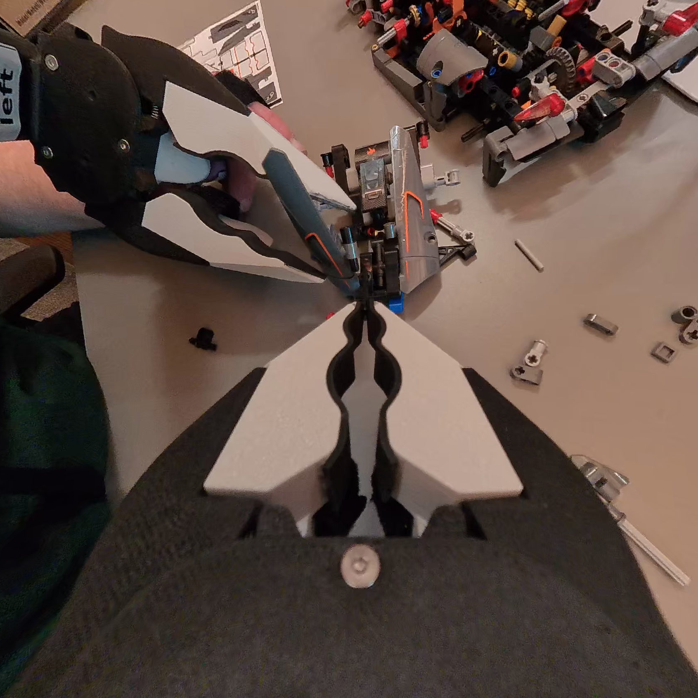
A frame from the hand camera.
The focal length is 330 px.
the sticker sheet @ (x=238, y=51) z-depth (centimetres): 33
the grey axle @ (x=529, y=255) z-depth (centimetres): 19
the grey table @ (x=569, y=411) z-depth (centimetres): 17
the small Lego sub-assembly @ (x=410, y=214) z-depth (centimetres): 19
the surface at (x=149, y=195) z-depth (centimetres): 19
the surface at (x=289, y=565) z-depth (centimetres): 5
